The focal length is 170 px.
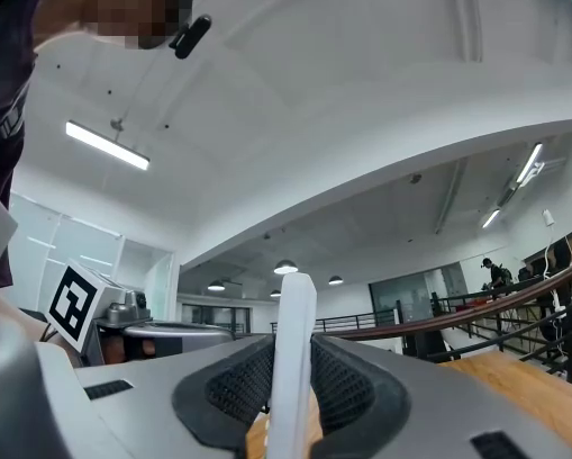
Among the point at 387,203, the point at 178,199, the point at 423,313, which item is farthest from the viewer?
the point at 423,313

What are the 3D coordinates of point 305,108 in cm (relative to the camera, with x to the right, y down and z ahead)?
(28.7, -194.7, 248.1)

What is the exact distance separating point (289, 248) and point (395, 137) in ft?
17.061

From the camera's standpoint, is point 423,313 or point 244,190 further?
point 423,313

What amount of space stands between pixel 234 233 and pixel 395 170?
2.112m

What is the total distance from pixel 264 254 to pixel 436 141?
624.4cm

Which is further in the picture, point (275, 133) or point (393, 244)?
point (393, 244)

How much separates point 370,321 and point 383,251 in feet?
10.409

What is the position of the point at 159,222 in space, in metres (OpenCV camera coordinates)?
(-2.675, -0.214, 3.174)

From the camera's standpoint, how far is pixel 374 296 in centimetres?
682.8

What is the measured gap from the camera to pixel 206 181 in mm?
3661

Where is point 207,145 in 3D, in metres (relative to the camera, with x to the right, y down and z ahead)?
(-1.463, -1.589, 2.945)

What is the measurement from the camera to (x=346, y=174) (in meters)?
1.628

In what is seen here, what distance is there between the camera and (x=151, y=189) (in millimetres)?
3227

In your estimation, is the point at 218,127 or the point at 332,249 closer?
the point at 218,127

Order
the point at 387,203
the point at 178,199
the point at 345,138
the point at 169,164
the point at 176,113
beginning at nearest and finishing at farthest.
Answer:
the point at 345,138 < the point at 176,113 < the point at 169,164 < the point at 178,199 < the point at 387,203

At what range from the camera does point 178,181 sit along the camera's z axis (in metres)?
3.528

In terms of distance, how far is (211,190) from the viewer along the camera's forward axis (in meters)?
3.604

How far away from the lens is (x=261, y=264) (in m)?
7.356

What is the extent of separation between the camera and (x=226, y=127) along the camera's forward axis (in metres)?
2.706

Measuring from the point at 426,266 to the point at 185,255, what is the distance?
811.2 cm

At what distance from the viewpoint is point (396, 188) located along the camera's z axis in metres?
3.821

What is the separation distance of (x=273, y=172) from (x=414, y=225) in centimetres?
563.0
